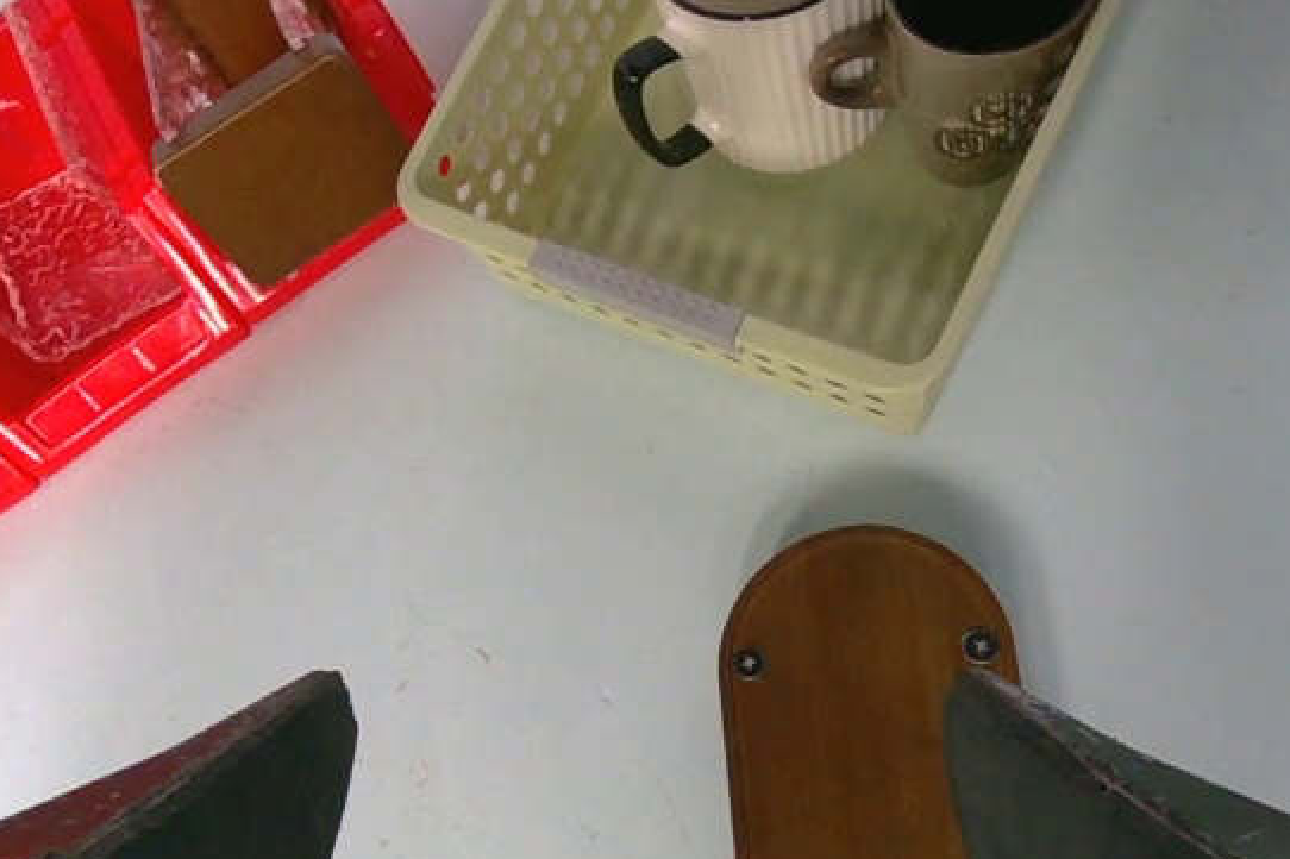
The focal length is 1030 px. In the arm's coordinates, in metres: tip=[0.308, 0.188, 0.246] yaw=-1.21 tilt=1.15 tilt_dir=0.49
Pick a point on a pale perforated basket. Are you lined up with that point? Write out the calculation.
Pale perforated basket: at (810, 277)
Spot straight below the gripper: (824, 767)
Offset right in the picture ≈ 0.001 m
Offset up in the picture ≈ 0.195 m
Picture right, in the arm's axes = (cos(yaw), sin(yaw)) = (cos(-1.21), sin(-1.21)) = (0.353, -0.936)
Picture up, in the arm's axes = (-sin(yaw), cos(yaw)) = (0.936, 0.353)
Move = offset right * picture right + offset up * picture up = 0.001 * (0.353, -0.936) + 0.195 * (0.936, 0.353) = (0.183, 0.068) m
New position = tip + move = (0.308, 0.188) + (0.183, 0.068) = (0.491, 0.256) m
Distance to move = sqrt(0.183^2 + 0.068^2) = 0.195 m
Lined up (within 0.02 m)? 0.195 >= 0.02, so no
